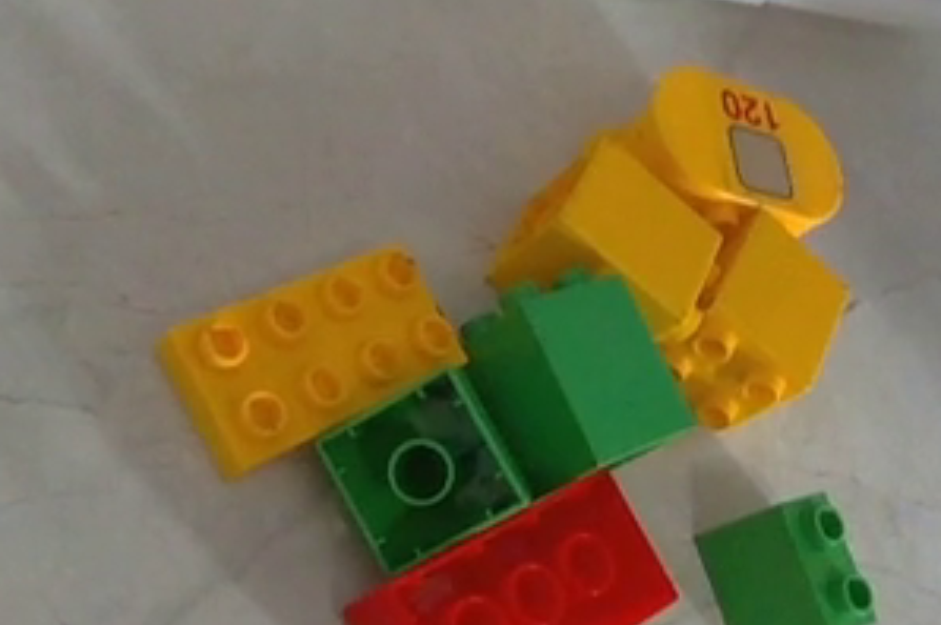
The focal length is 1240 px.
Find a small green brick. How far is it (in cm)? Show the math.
Pixel: (791, 588)
Edges: (717, 603), (850, 554)
Span in pixels = sqrt((850 - 717)**2 + (603 - 554)**2) = 142 px
True span ~ 3.2 cm
Depth = focal length * true span / span in pixels = 1240 * 3.2 / 142 = 27.9 cm
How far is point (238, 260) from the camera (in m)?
0.270
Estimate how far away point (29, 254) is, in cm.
24.7
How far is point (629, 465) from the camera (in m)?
0.298
